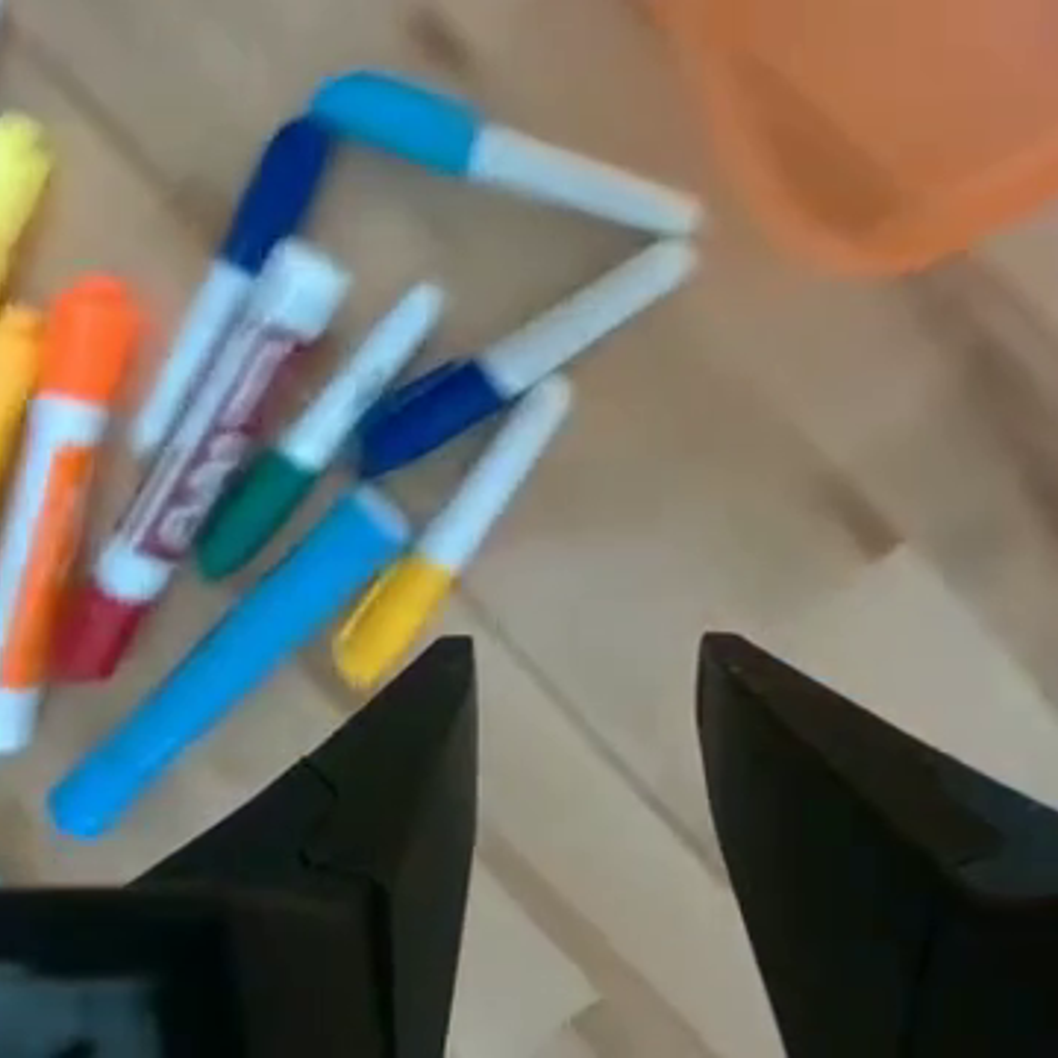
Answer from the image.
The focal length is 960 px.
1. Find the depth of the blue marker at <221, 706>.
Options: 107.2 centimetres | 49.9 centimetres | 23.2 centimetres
23.2 centimetres
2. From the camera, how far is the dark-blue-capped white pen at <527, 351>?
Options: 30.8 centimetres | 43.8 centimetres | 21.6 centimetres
21.6 centimetres
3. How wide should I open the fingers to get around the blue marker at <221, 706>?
1.7 centimetres
